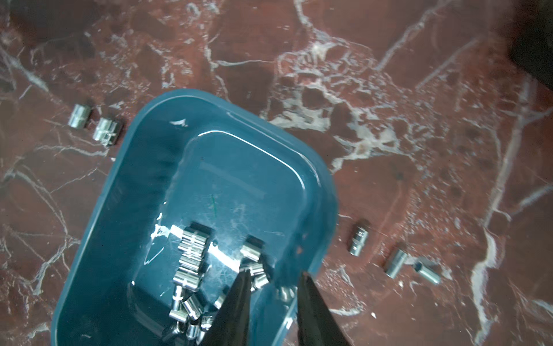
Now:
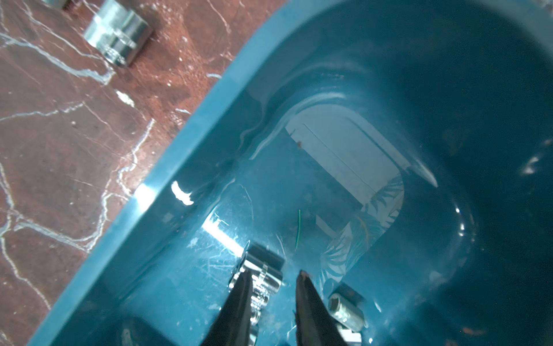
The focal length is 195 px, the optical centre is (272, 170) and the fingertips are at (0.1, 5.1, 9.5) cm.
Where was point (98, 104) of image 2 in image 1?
[103, 166]
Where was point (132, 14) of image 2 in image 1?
[111, 122]
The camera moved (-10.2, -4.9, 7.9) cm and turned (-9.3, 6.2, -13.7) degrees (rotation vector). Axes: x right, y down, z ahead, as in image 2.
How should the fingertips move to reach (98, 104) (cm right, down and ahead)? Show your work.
Same point in image 1: (103, 166)
Lens distortion: small
Without the rotation = (103, 166) rotated by (9.3, -6.2, 13.7) degrees = (66, 83)
Shift in x = 66 - 98 = -32 px
Pixels from centre = 66 - 272 = -206 px
Depth = (focal length · move right - pixels from centre · move ahead) / shift = (195 · (-10.2) - (-206) · 7.9) / (-32) = (-1989 - (-1627.4)) / (-32) = -361.6 / (-32) = 11.3 cm
Right of the camera ≈ -10.2 cm
Down from the camera ≈ -3.5 cm
Offset = (right, down, depth) - fingertips = (-10.2, -3.5, 11.3) - (0.1, 5.1, 9.5) = (-10.3, -8.6, 1.8) cm
Between the fingers? no
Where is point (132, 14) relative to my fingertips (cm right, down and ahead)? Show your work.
Same point in image 1: (111, 122)
Lens distortion: small
Without the rotation = (111, 122) rotated by (9.3, -6.2, 13.7) degrees = (81, 32)
Shift in x = 81 - 132 = -51 px
Pixels from centre = 81 - 272 = -191 px
Depth = (focal length · move right - pixels from centre · move ahead) / shift = (195 · (-10.2) - (-191) · 7.9) / (-51) = (-1989 - (-1508.9)) / (-51) = -480.1 / (-51) = 9.4 cm
Right of the camera ≈ -6.8 cm
Down from the camera ≈ -7.0 cm
Offset = (right, down, depth) - fingertips = (-6.8, -7.0, 9.4) - (0.1, 5.1, 9.5) = (-6.9, -12.1, -0.1) cm
Between the fingers? no
